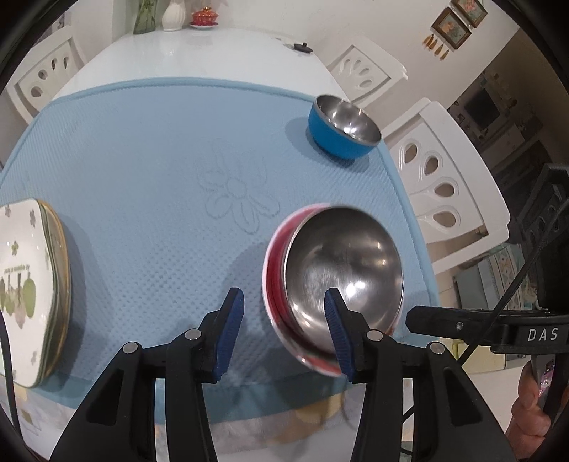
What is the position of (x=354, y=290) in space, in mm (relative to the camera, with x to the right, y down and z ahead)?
(60, 44, 172)

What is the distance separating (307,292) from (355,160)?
0.856 ft

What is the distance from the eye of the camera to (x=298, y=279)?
0.159 m

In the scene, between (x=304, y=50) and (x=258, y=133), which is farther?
(x=304, y=50)

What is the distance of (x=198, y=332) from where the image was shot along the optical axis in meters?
0.075

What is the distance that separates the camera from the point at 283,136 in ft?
0.959

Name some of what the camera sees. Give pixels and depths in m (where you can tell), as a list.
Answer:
- blue mat (142, 160): 0.205 m
- white table (199, 53)
- blue bowl (338, 138): 0.263 m
- red bowl (274, 284): 0.137 m

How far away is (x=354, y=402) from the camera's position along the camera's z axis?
179 millimetres

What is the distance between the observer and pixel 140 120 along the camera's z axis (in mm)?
224

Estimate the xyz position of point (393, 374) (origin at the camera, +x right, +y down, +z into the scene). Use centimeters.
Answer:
(3.6, 4.4, 5.4)

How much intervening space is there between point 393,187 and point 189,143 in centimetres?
32.6

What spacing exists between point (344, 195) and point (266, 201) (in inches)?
4.38

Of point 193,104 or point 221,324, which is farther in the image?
point 193,104

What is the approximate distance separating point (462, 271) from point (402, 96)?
1.632 m

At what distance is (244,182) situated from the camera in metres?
0.239

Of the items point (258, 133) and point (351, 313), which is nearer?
point (351, 313)

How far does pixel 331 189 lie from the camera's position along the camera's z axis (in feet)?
0.915

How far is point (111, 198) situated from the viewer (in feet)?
0.579
